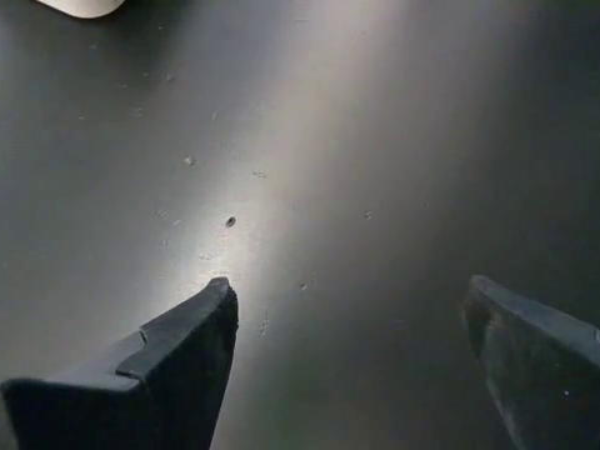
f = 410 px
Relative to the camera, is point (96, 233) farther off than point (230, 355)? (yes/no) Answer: yes
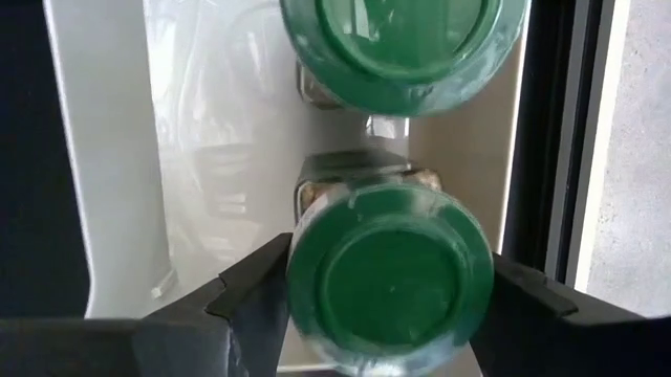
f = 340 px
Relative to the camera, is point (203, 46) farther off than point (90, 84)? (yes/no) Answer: yes
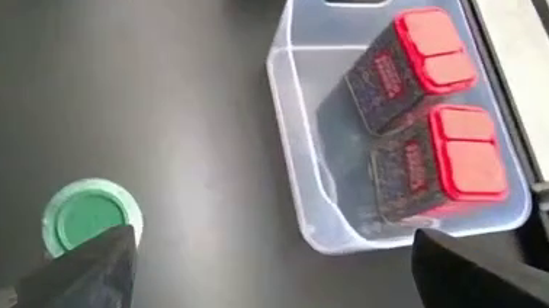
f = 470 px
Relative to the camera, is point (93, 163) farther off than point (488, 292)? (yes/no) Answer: yes
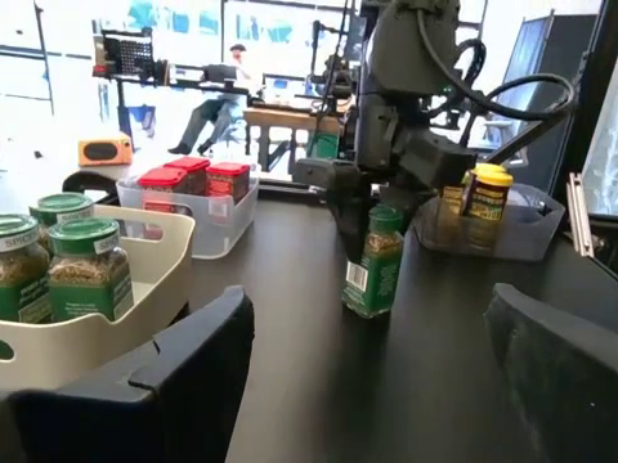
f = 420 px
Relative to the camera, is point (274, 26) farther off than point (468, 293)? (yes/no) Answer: yes
